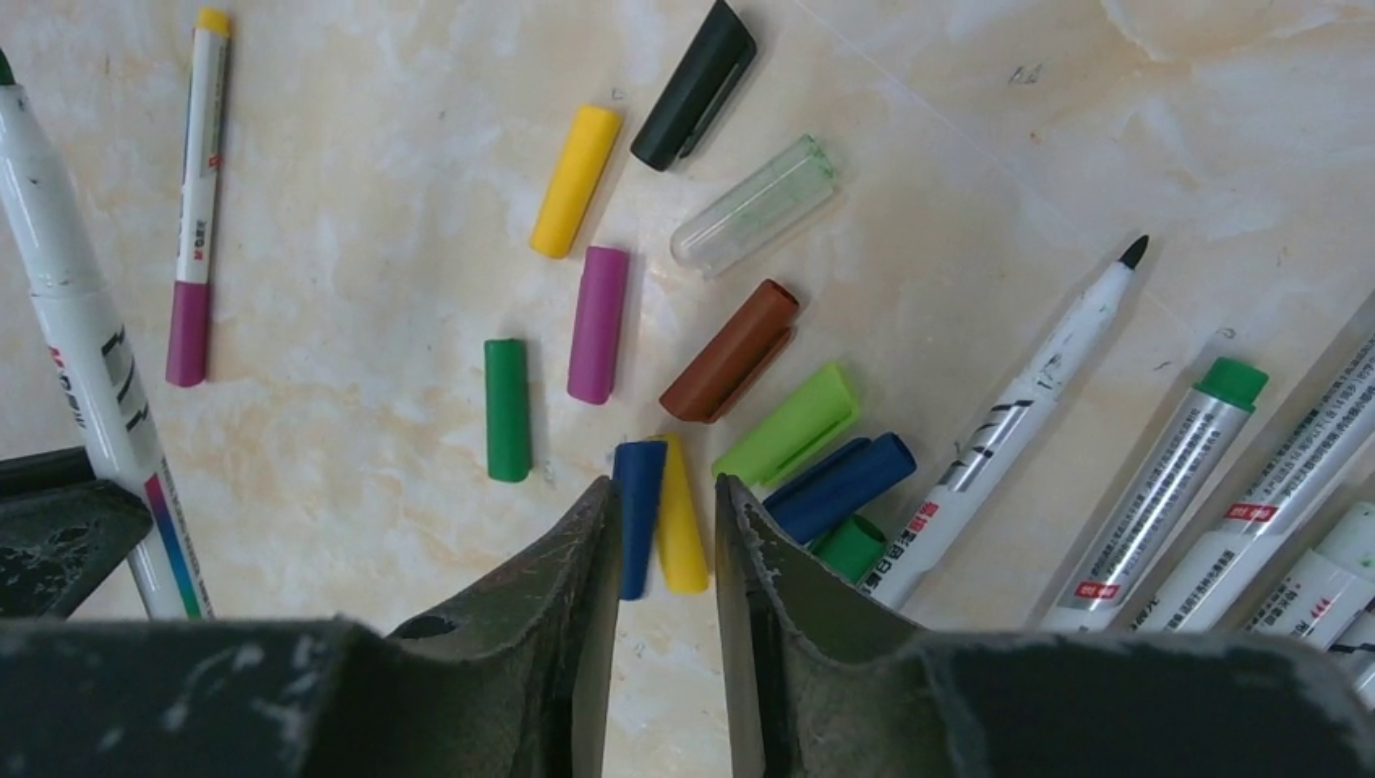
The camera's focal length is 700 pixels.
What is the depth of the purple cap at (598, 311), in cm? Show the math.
Real size ≈ 4.2 cm
Opposite edges: (587, 403), (607, 249)
Size in pixels = sqrt((607 - 587)^2 + (403 - 249)^2) = 155 px
Depth = focal length * real size / size in pixels = 700 * 4.2 / 155 = 19.0 cm
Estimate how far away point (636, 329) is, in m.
0.19
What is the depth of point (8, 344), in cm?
35.4
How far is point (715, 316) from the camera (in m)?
0.18
